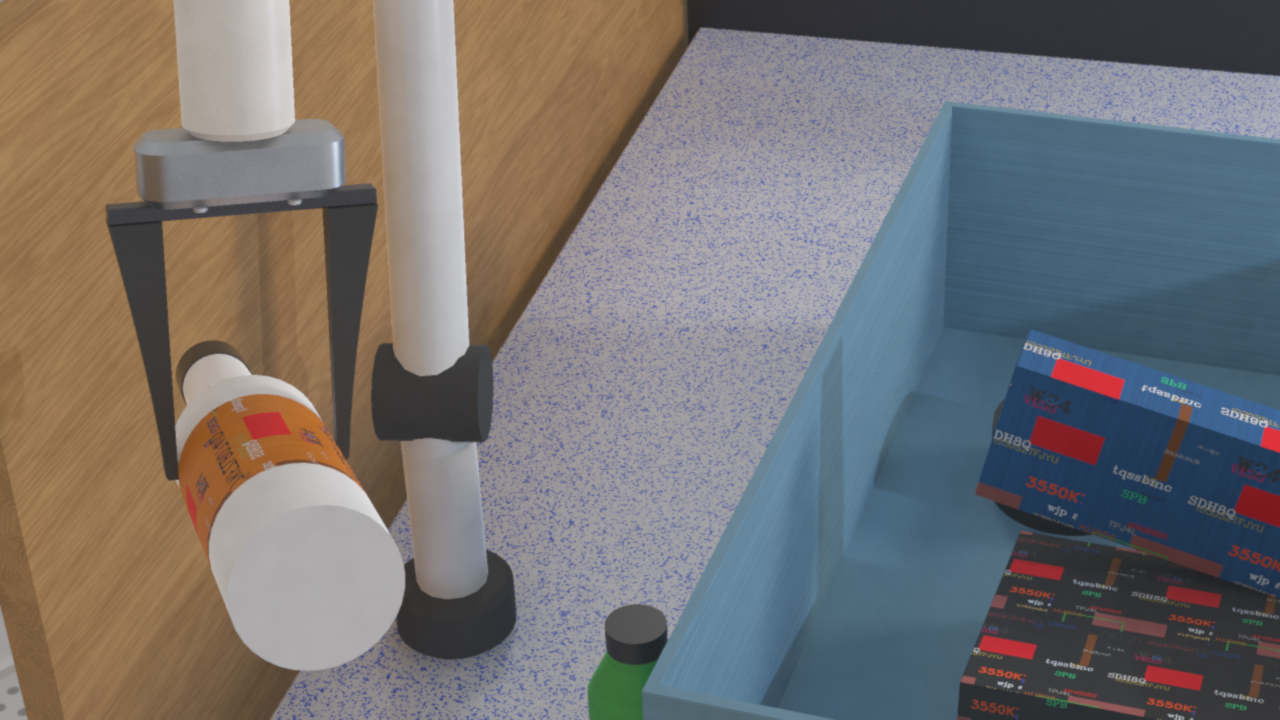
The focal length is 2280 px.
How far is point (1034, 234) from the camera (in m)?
1.49
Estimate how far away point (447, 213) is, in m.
1.17
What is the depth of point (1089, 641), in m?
1.16
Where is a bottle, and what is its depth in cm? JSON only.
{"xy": [281, 516], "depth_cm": 74.8}
